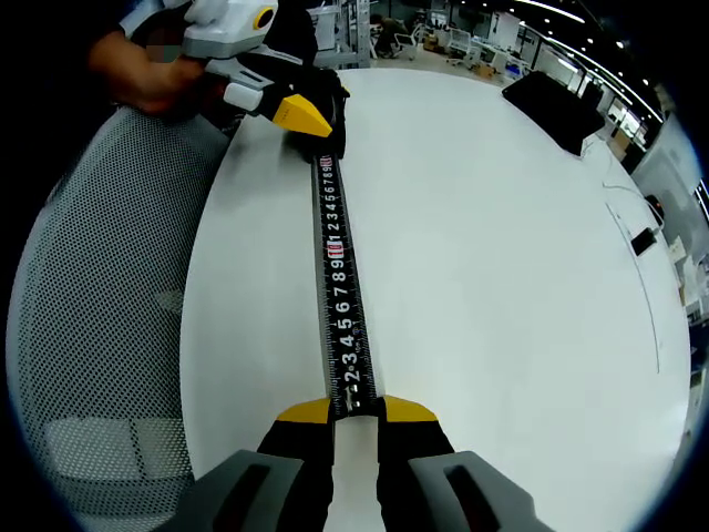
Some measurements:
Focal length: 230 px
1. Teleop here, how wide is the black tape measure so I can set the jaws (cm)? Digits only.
2.3
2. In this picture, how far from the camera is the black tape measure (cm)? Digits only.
12.4
